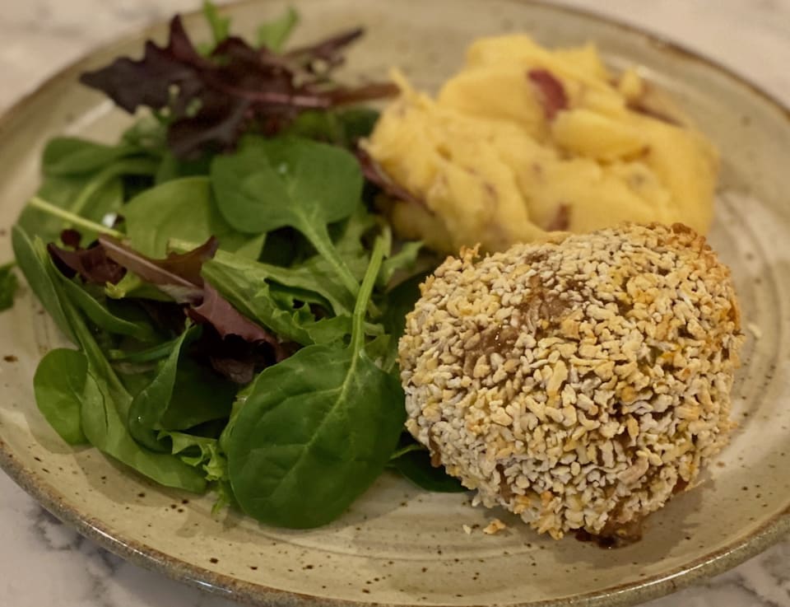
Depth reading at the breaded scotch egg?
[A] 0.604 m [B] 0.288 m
B
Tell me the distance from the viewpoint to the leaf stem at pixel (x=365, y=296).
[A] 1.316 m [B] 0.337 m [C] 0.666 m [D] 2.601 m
B
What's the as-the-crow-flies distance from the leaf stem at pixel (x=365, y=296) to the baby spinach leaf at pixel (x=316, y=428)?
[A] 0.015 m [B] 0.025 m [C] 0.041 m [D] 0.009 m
C
